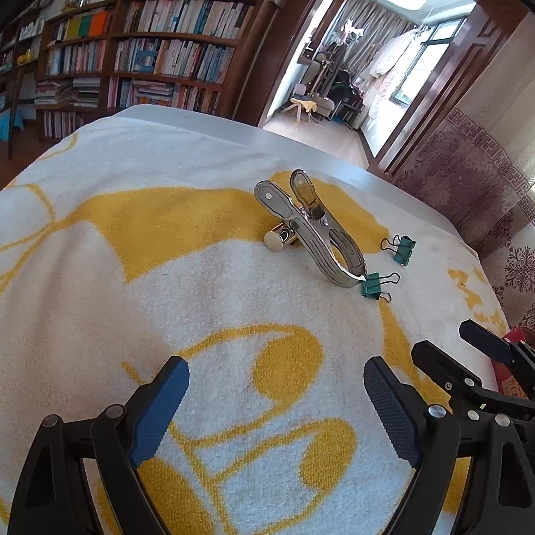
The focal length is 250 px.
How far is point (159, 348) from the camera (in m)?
0.127
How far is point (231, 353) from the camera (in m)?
0.142
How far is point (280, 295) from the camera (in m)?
0.180
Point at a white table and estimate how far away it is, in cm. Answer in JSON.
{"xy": [313, 152], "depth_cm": 41.6}
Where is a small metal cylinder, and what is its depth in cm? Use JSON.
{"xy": [278, 238], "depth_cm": 19.5}
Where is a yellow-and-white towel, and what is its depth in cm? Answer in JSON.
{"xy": [198, 288], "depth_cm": 15.9}
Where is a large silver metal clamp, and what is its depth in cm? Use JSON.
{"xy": [315, 230], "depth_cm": 19.5}
